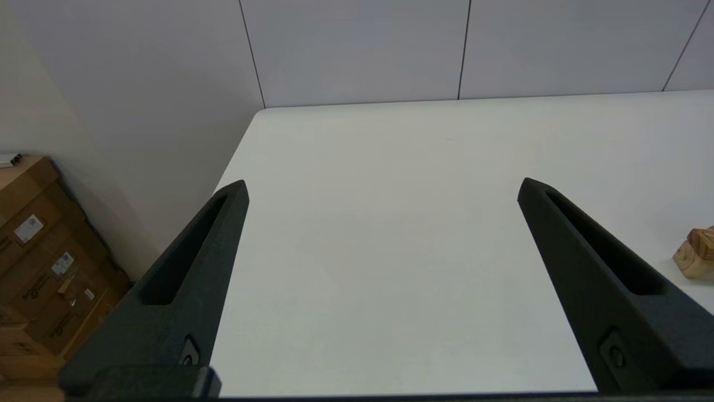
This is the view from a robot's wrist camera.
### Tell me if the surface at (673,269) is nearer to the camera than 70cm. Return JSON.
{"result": true}

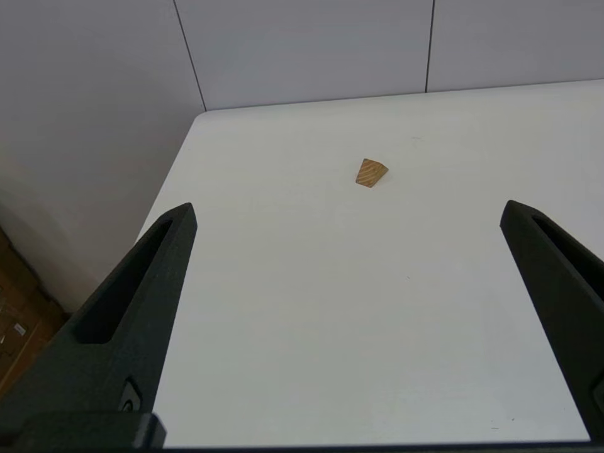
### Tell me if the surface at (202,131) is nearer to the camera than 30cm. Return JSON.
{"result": false}

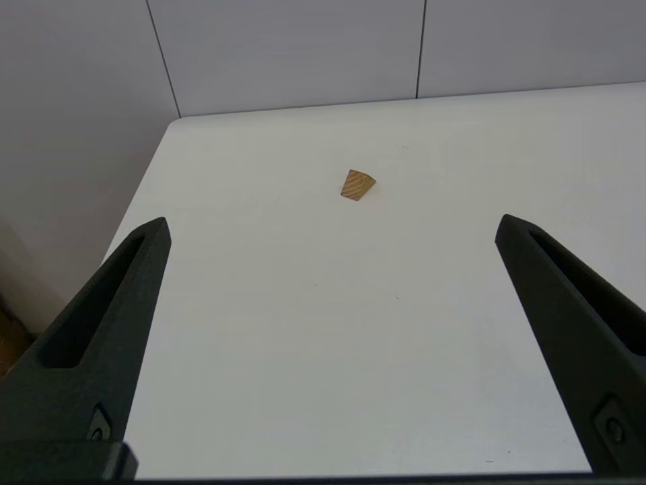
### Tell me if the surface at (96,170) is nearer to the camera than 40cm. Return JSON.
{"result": false}

